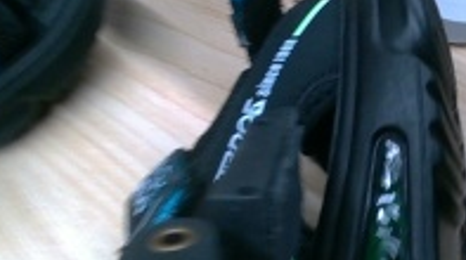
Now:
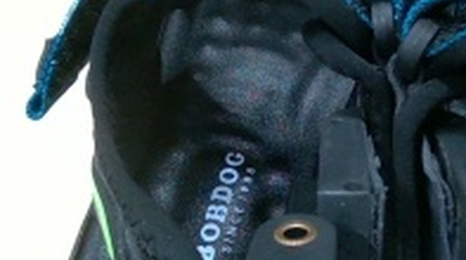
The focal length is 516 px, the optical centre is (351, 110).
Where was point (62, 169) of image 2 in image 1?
out of view
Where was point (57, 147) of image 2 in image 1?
out of view
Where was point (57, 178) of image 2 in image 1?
out of view
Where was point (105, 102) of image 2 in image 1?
out of view
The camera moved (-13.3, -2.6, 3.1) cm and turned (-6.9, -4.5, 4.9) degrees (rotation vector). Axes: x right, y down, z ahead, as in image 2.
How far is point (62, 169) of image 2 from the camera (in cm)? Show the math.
Match in image 1: out of view, so can't triangulate
Estimated depth ≈ 18.5 cm
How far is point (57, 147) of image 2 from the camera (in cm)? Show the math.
Match in image 1: out of view, so can't triangulate
Estimated depth ≈ 18.9 cm
